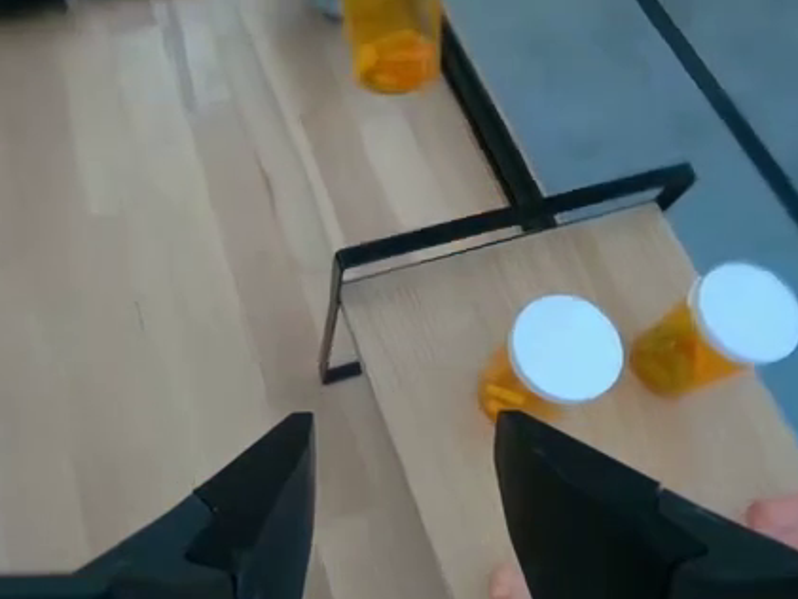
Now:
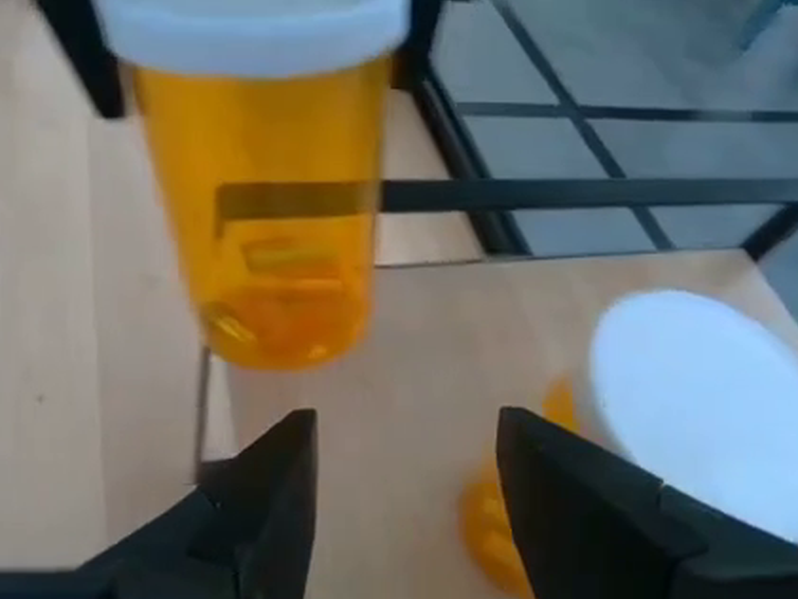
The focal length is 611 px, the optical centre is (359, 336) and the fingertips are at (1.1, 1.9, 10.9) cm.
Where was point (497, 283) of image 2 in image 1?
[492, 257]
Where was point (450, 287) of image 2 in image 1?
[465, 265]
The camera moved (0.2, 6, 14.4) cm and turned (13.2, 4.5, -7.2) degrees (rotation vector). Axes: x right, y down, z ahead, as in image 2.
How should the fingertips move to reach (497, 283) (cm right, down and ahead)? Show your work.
Match in image 1: (492, 257)
Lens distortion: small
Corrected for the turn = (492, 257) rotated by (-13.2, -4.5, 7.2) degrees = (442, 412)
Parallax in y = 412 - 283 = 129 px
Pixels from centre = 412 - 336 = 76 px
Depth = (focal length * move down - pixels from centre * move ahead) / parallax = (611 * 6 - 76 * 14.4) / 129 = (3666 - 1094.4) / 129 = 2571.6 / 129 = 19.9 cm
Right of the camera = (x - centre x) * depth / focal length = (497 - 359) * 19.9 / 611 = 4.5 cm
Down from the camera = (y - centre y) * depth / focal length = (283 - 336) * 19.9 / 611 = -1.7 cm
From the fingertips = (right, down, depth) - fingertips = (4.5, -1.7, 19.9) - (1.1, 1.9, 10.9) = (3.4, -3.6, 9.0) cm
Is that point where the fingertips would close? no
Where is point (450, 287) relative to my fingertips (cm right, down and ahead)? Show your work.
Match in image 1: (465, 265)
Lens distortion: small
Corrected for the turn = (465, 265) rotated by (-13.2, -4.5, 7.2) degrees = (415, 417)
Parallax in y = 417 - 287 = 130 px
Pixels from centre = 417 - 336 = 81 px
Depth = (focal length * move down - pixels from centre * move ahead) / parallax = (611 * 6 - 81 * 14.4) / 130 = (3666 - 1166.4) / 130 = 2499.6 / 130 = 19.2 cm
Right of the camera = (x - centre x) * depth / focal length = (450 - 359) * 19.2 / 611 = 2.9 cm
Down from the camera = (y - centre y) * depth / focal length = (287 - 336) * 19.2 / 611 = -1.5 cm
From the fingertips = (right, down, depth) - fingertips = (2.9, -1.5, 19.2) - (1.1, 1.9, 10.9) = (1.8, -3.4, 8.3) cm
Is that point where the fingertips would close? no
